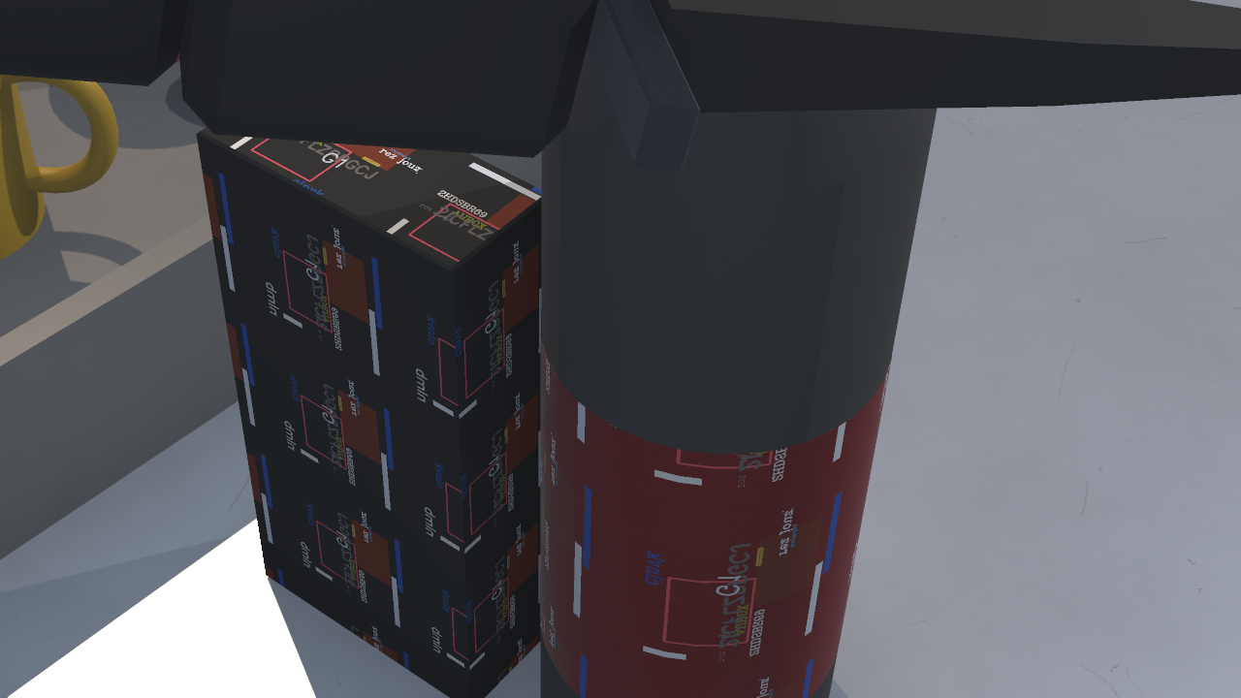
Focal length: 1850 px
**Question:** How far does the box at (390, 390) lie from the point of view of this shot? Measure in mm. Digits only.
**Answer:** 487

**Question:** The spot at (216, 183) or the mug at (38, 180), farther from camera?
**Answer:** mug at (38, 180)

**Question:** The spot at (963, 39) is how far from the camera? Measure in mm. Digits only.
**Answer:** 234

**Question:** I'm wondering how far the mug at (38, 180) is from the box at (390, 390). Measure in mm. Digits only.
**Answer:** 276

**Question:** distance the spot at (302, 406) and the spot at (833, 436)
Measure in mm. Digits only.
**Answer:** 162

**Question:** Give the depth of the spot at (302, 406) relative to the camera. Measure in mm. Digits only.
**Answer:** 521

**Question:** Find the depth of the spot at (673, 531). Measure in mm. Digits only.
**Answer:** 452

**Question:** Between the spot at (833, 436) and the spot at (533, 641), which is further from where the shot was taken?
**Answer:** spot at (533, 641)

